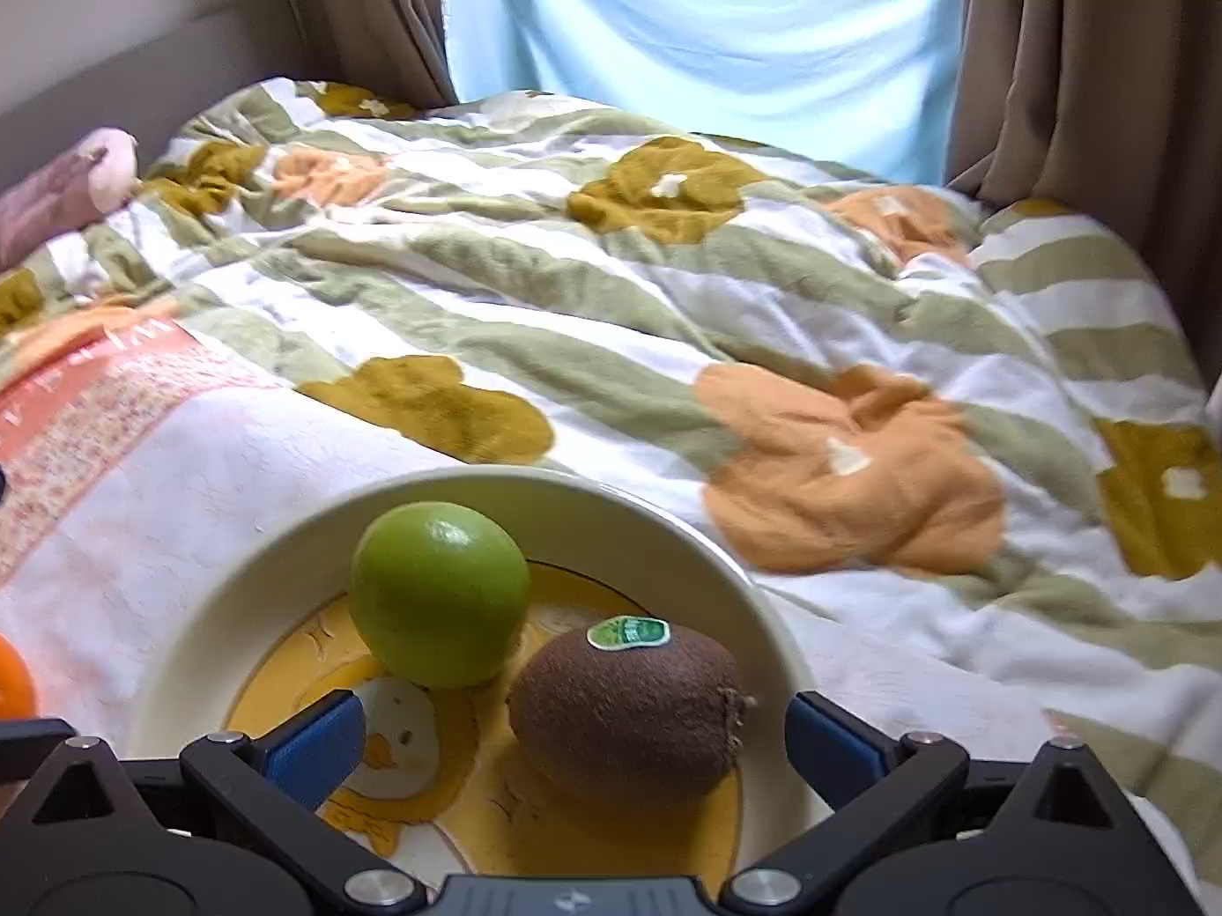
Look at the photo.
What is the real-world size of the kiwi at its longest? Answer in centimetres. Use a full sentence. A ruler laid along the kiwi would read about 5.9 cm.
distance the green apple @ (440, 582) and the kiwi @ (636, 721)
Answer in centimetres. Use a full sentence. The Euclidean distance from the green apple @ (440, 582) to the kiwi @ (636, 721) measures 6.3 cm.
